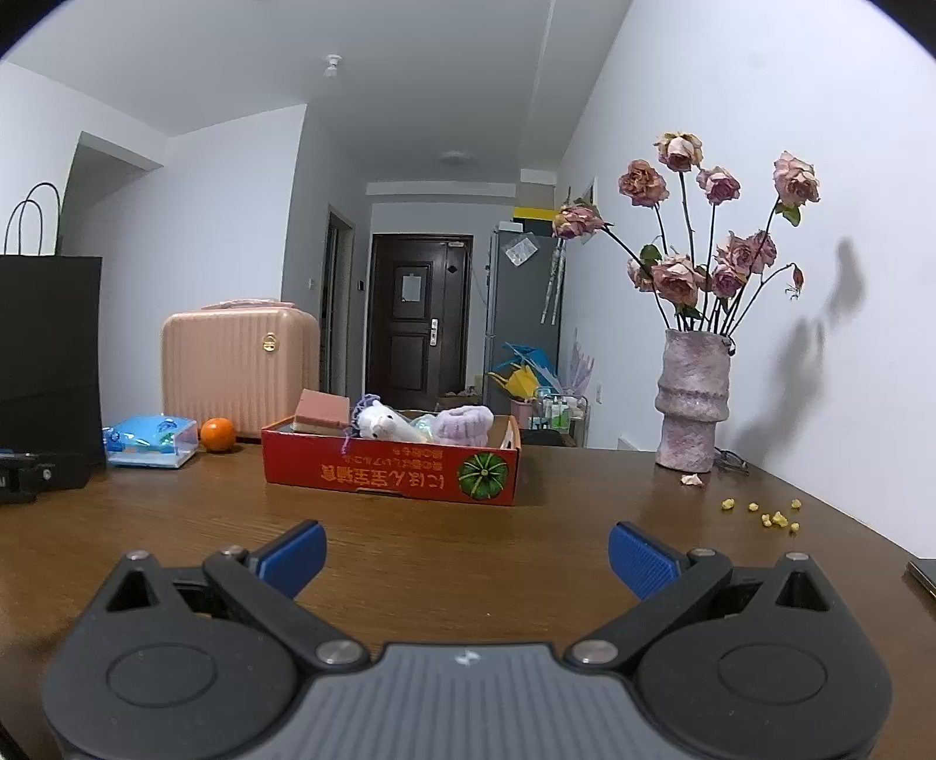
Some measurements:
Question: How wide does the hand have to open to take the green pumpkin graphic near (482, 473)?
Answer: 2.2 inches.

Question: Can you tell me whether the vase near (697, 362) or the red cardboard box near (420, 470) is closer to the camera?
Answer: The red cardboard box.

